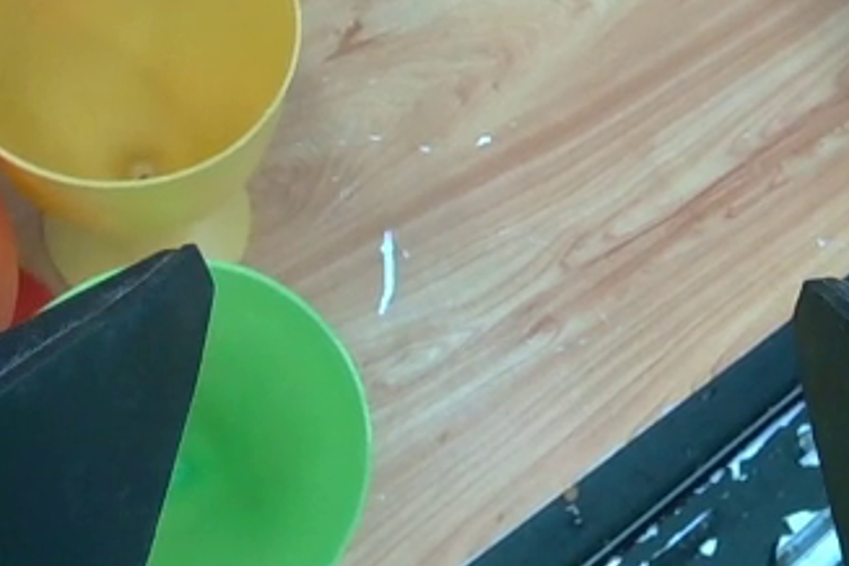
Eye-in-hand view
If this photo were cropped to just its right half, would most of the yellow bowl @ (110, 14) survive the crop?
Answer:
no
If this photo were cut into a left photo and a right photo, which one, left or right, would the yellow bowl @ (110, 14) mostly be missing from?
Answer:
right
